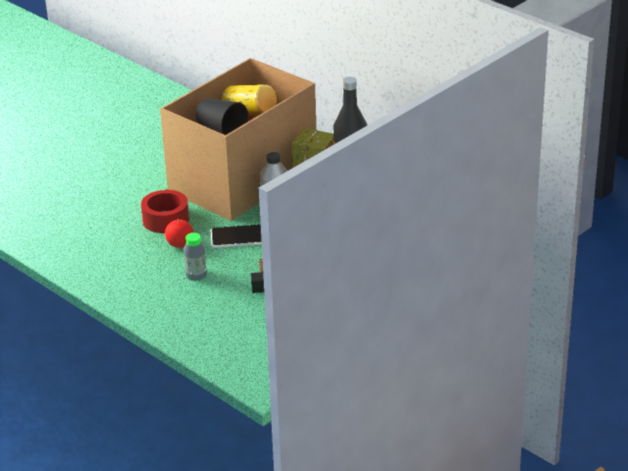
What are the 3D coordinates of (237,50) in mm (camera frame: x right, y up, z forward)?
(-202, 491, 4204)

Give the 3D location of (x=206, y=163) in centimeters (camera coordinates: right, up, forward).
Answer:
(-23.8, 16.0, 350.7)

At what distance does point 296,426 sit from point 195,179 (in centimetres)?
77.7

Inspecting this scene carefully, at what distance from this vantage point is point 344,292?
9.669 ft

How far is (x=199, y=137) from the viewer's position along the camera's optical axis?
3481mm

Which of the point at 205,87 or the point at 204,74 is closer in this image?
the point at 205,87

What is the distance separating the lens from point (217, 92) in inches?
144.00

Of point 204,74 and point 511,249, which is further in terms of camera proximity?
point 204,74

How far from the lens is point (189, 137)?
3.504 meters

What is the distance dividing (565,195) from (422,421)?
63.4cm

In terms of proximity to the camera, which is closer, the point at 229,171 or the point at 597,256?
the point at 229,171

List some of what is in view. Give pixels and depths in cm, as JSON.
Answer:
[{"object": "can", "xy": [252, 97], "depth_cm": 356.5}, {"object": "bottle", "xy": [194, 258], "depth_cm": 332.9}]

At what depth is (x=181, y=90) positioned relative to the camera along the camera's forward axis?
4039mm

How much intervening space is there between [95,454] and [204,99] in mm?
1068

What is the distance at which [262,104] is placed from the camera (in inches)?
140.53

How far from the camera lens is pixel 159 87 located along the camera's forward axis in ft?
13.302

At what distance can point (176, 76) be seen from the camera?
14.619 ft

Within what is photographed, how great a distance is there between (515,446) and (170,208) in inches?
38.73
